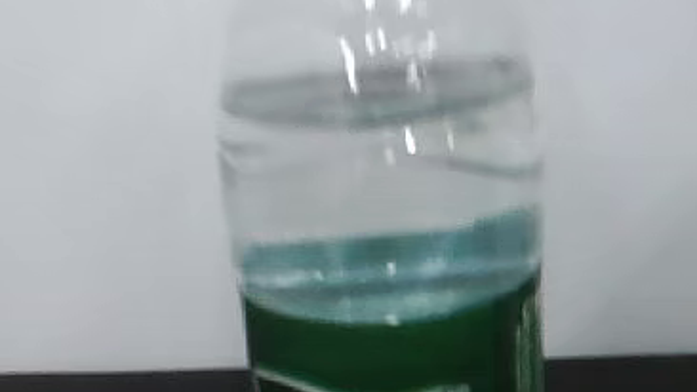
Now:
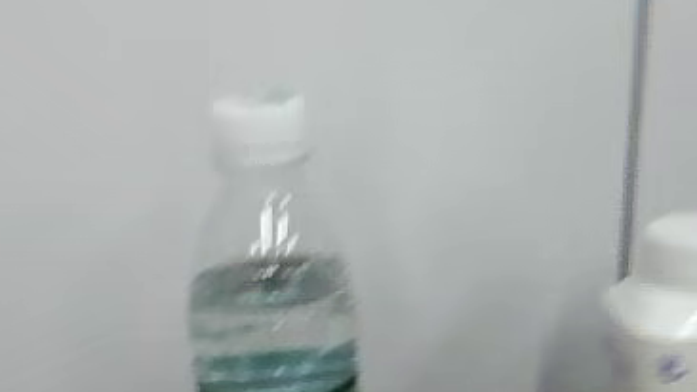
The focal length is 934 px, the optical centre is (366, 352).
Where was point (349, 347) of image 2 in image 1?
[527, 220]
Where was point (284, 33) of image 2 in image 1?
out of view
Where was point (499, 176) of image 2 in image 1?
out of view
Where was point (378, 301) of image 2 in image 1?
[549, 178]
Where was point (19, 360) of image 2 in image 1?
[23, 268]
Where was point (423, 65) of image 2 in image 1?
out of view
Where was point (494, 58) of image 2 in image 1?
out of view
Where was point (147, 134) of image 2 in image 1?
out of view
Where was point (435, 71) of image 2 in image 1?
out of view
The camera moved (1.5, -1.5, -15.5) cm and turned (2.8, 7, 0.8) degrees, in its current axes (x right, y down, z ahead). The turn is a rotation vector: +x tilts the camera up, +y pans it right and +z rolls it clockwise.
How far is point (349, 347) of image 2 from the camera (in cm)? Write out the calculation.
In image 1: (527, 220)
Lens distortion: small
Without the rotation = (527, 220) rotated by (-2.8, -7, -0.8) degrees = (409, 266)
Shift in y = 266 - 347 = -81 px
Pixels from centre = 266 - 352 = -86 px
Depth = (focal length * move down - pixels from centre * move ahead) / shift = (934 * (-1.5) - (-86) * (-15.5)) / (-81) = (-1401 - 1333) / (-81) = -2734 / (-81) = 33.8 cm
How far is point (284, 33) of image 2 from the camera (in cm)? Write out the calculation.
In image 1: out of view, so can't triangulate
Estimated depth ~ 40.0 cm
